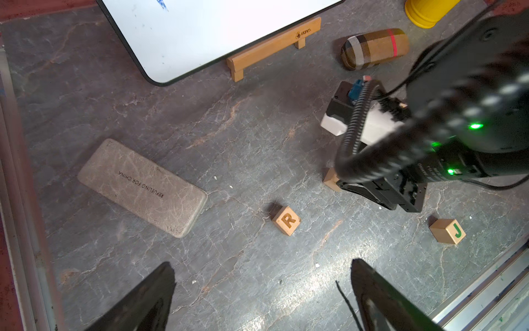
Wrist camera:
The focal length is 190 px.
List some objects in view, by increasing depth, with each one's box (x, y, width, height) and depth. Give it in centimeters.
whiteboard: [97, 0, 243, 86]; 24.6 cm
wooden letter cube: [272, 206, 29, 30]; 28.1 cm
wooden letter cube: [430, 219, 36, 25]; 31.9 cm
wooden letter cube: [323, 168, 19, 24]; 32.1 cm
wooden stand: [226, 17, 95, 65]; 33.6 cm
brown cylindrical object: [341, 28, 68, 42]; 37.9 cm

